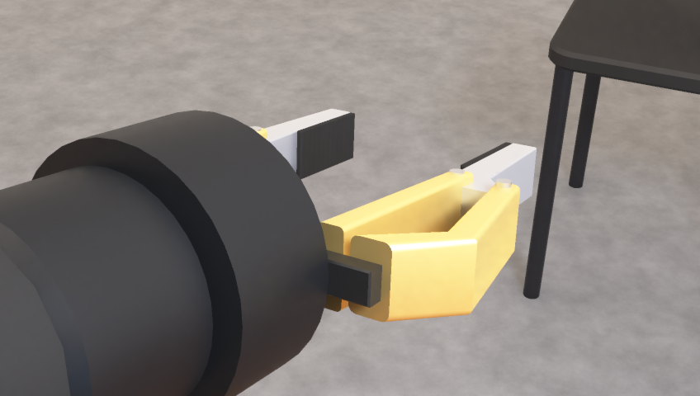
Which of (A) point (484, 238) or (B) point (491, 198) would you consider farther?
(B) point (491, 198)

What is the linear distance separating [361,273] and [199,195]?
4.6 centimetres

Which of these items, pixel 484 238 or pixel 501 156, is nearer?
pixel 484 238

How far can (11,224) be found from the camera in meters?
0.197

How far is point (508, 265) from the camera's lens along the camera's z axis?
1.798 metres

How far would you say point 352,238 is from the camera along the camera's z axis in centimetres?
25.0

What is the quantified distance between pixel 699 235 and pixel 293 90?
37.93 inches

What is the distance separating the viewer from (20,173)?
2025 mm

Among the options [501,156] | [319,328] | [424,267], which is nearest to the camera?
[424,267]

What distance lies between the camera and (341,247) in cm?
25.3

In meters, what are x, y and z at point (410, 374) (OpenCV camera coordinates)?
(0.093, 0.273, 1.559)

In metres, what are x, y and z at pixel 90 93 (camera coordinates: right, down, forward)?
(-0.594, -0.239, 2.317)

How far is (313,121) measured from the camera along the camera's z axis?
14.17 inches

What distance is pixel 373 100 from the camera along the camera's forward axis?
231.4cm

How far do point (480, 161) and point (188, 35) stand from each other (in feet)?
7.727

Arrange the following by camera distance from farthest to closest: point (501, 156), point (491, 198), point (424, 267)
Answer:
point (501, 156) → point (491, 198) → point (424, 267)

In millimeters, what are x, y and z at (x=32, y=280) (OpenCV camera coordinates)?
(-60, 16, 192)

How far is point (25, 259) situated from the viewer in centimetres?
19.3

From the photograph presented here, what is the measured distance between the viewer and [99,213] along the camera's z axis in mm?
210

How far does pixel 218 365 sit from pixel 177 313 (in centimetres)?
2.3

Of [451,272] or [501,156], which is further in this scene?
[501,156]

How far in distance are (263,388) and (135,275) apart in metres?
1.352

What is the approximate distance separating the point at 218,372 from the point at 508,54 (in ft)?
7.796
